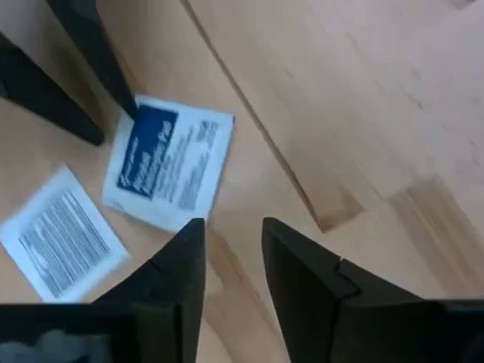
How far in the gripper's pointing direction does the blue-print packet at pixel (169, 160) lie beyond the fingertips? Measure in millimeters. 34 mm
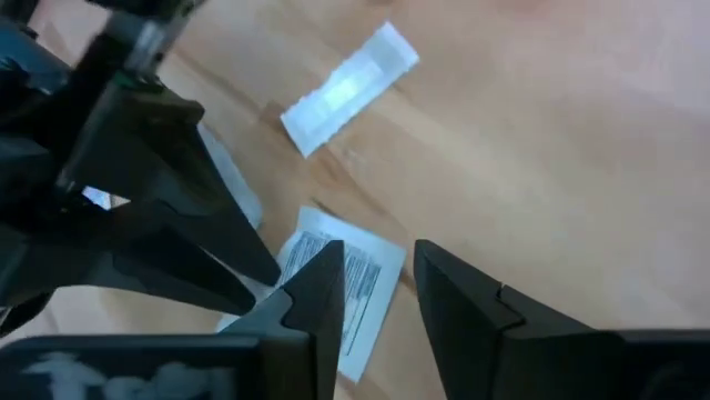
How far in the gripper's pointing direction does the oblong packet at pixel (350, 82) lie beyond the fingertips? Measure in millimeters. 61 mm
